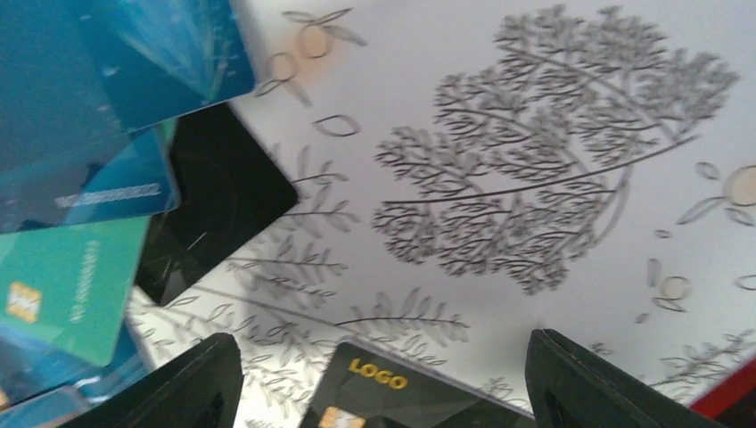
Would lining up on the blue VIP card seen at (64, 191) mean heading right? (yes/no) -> No
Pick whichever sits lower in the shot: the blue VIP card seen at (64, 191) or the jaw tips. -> The jaw tips
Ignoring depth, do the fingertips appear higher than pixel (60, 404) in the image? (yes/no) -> Yes
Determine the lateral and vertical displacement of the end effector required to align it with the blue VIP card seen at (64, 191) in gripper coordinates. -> Left by 8.0 cm, then up by 3.8 cm
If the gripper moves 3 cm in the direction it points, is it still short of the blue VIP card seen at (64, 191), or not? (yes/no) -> No
